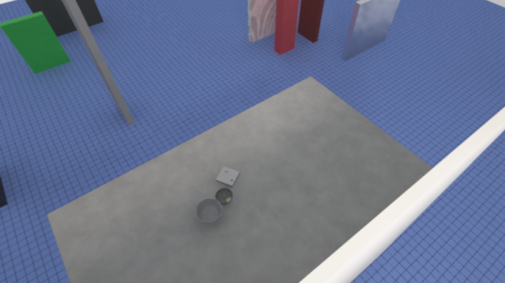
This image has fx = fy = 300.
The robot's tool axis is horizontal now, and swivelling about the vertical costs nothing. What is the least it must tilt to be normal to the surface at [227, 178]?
Approx. 89°

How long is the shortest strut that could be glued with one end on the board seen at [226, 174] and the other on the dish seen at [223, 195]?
Approx. 19 millimeters

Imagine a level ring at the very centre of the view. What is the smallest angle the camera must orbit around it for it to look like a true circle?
Approx. 39°

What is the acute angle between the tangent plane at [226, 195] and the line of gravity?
Approx. 89°

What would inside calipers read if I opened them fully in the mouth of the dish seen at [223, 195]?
Approx. 62 millimeters

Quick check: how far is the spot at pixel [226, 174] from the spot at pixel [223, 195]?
Approx. 90 millimeters

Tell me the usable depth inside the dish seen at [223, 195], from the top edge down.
Approx. 14 millimeters

